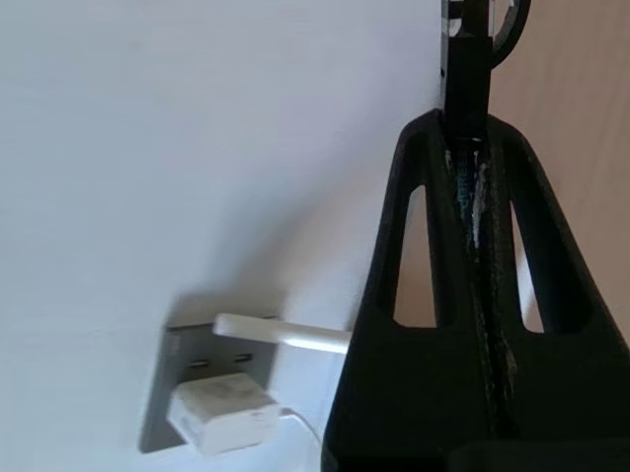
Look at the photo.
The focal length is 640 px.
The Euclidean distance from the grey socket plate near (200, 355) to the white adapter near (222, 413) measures 4.1 centimeters.
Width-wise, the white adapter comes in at 6.6 centimeters.
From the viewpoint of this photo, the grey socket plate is 42.4 centimeters away.
